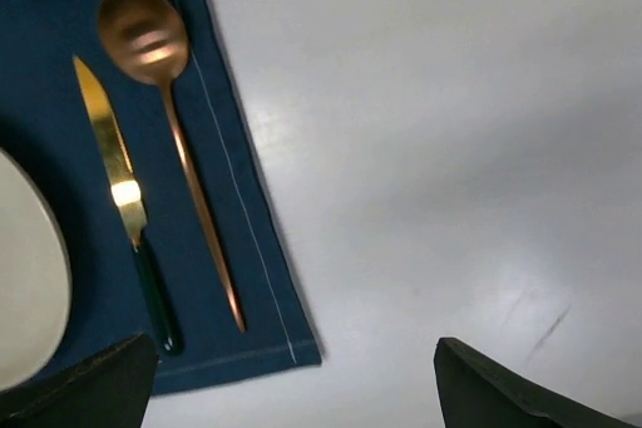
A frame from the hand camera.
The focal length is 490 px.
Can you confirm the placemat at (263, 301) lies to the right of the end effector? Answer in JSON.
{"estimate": false}
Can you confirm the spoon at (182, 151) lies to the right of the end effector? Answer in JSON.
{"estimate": false}
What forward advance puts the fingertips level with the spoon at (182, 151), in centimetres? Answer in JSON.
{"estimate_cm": 17.0}
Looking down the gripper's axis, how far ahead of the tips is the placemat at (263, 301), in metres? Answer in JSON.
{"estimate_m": 0.120}
